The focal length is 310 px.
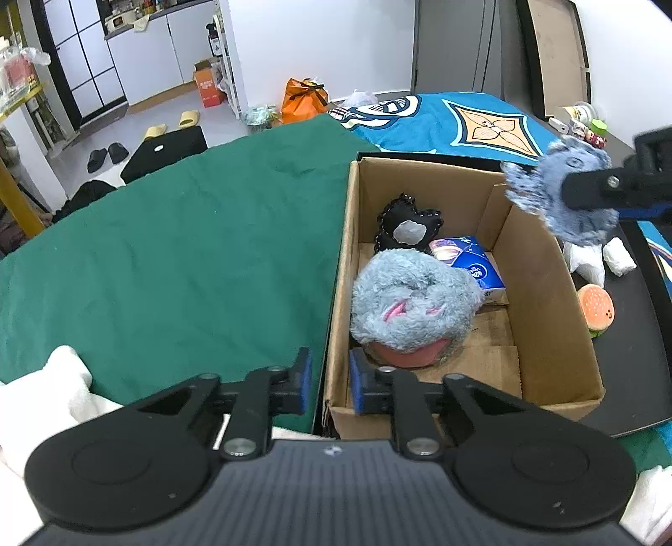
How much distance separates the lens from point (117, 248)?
13.60 inches

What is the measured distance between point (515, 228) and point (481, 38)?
1.211 meters

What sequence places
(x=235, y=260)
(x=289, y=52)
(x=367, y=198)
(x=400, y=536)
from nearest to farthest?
(x=400, y=536) < (x=367, y=198) < (x=235, y=260) < (x=289, y=52)

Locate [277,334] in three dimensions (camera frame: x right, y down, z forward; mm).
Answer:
(-46, 46, 264)

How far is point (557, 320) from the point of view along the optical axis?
165 mm

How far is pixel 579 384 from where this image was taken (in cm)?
13.0

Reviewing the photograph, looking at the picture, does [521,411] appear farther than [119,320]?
No

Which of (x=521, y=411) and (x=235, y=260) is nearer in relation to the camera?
(x=521, y=411)

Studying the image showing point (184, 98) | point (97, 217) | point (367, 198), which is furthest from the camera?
point (184, 98)

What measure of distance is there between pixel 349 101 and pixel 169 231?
114.6cm

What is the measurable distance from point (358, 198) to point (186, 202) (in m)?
0.256

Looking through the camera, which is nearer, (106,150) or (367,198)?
(367,198)

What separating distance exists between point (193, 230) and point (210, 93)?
170.5 centimetres

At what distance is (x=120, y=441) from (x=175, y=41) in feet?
8.305

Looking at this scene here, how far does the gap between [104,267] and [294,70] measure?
1242 millimetres

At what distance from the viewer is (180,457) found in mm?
51

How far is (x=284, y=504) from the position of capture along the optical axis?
4.3cm

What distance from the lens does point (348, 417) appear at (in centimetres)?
12.9

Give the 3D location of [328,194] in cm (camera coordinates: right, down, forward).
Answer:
(-0.4, -10.4, 36.8)

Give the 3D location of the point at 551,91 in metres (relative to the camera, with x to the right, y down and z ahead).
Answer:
(0.551, -0.472, 0.525)

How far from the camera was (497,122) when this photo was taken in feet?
1.517

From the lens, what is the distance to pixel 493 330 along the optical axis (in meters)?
0.235

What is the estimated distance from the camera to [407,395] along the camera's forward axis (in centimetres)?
8.4
